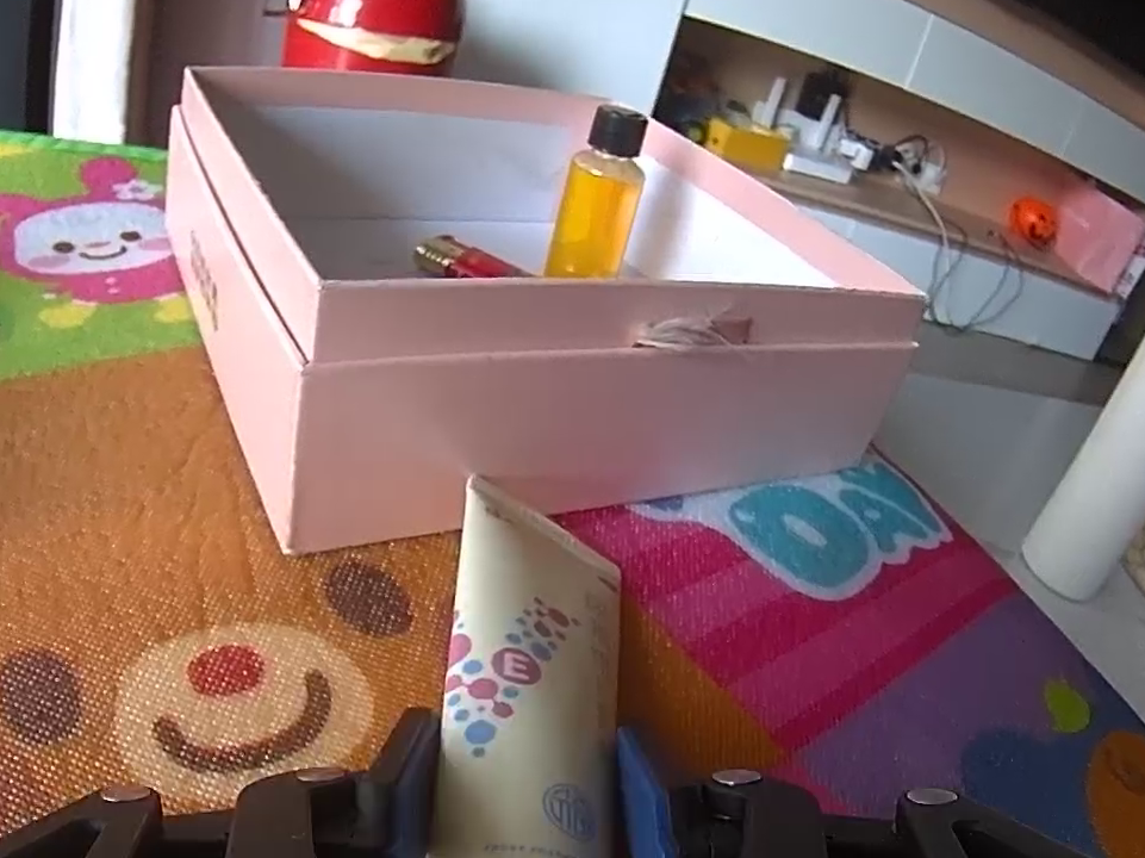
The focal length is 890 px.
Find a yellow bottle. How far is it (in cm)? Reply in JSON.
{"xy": [597, 209], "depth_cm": 32.0}
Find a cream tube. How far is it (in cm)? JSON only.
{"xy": [529, 703], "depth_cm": 14.9}
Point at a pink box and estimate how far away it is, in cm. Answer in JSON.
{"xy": [595, 405], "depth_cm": 21.8}
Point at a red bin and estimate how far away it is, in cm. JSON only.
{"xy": [368, 12], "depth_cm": 103.4}
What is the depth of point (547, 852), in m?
0.125
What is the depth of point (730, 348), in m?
0.224
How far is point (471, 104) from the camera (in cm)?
35.0
